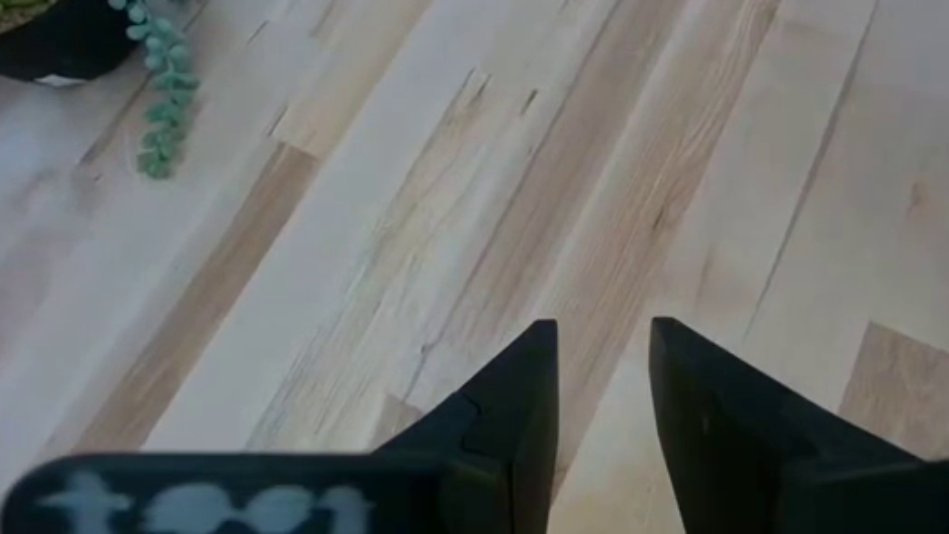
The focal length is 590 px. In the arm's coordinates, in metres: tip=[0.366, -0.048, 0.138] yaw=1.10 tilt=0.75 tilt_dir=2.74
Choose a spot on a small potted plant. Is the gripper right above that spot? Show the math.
Small potted plant: pixel (64, 17)
Going straight down, the gripper lands at: (605, 424)
Error right in the picture: about -0.259 m
Error up in the picture: about 0.189 m
Picture right, in the arm's axes = (cos(yaw), sin(yaw)) = (cos(1.10), sin(1.10)) = (0.454, 0.891)
Picture up, in the arm's axes = (-sin(yaw), cos(yaw)) = (-0.891, 0.454)
Move = error right * picture right + error up * picture up = -0.259 * (0.454, 0.891) + 0.189 * (-0.891, 0.454) = (-0.286, -0.145) m
New position = tip + move = (0.366, -0.048) + (-0.286, -0.145) = (0.080, -0.193) m
Length of the move = sqrt((-0.286)^2 + (-0.145)^2) = 0.321 m
Lined up (within 0.02 m)? 0.321 >= 0.02, so no
